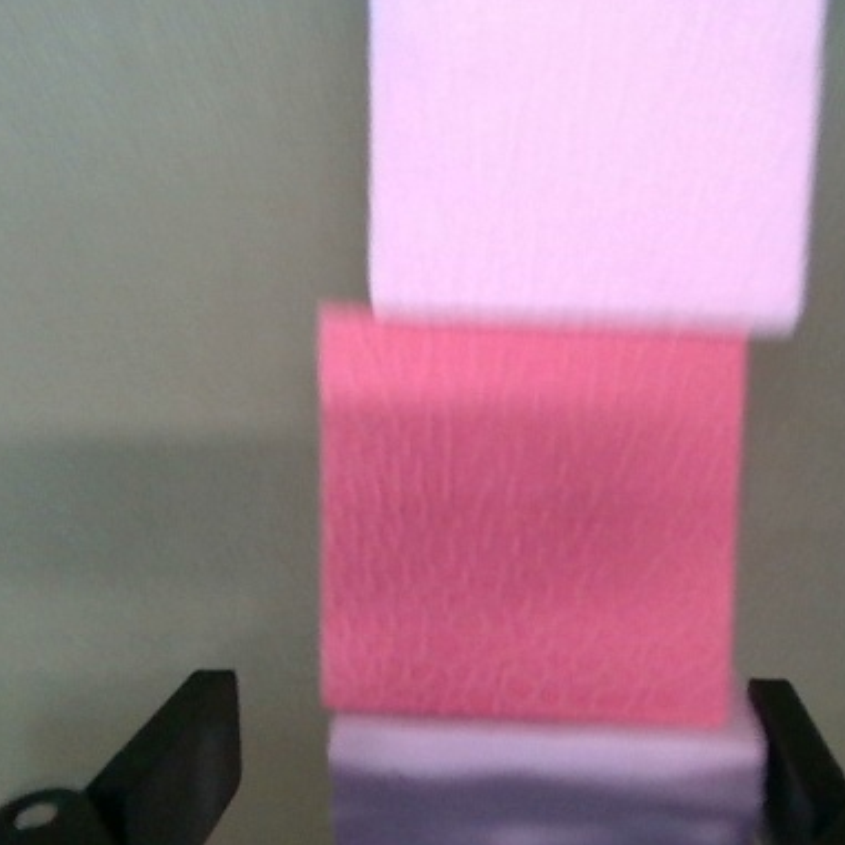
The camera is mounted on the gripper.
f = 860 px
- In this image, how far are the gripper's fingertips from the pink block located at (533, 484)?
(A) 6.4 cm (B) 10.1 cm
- (A)
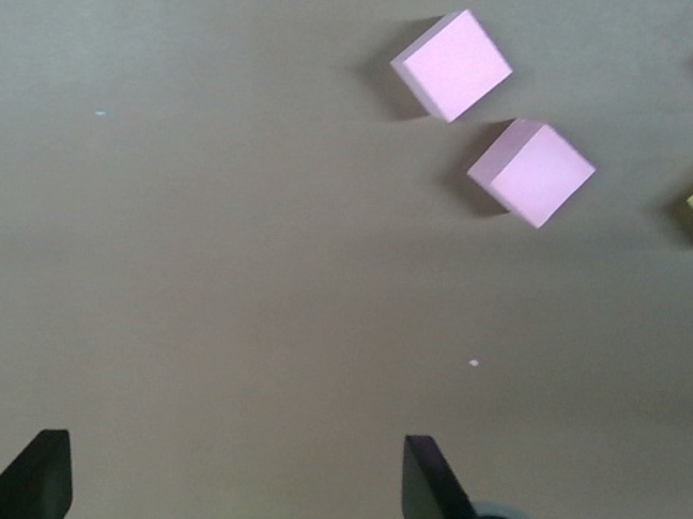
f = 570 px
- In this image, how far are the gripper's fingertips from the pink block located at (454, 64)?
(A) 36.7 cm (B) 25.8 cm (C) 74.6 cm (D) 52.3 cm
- (A)
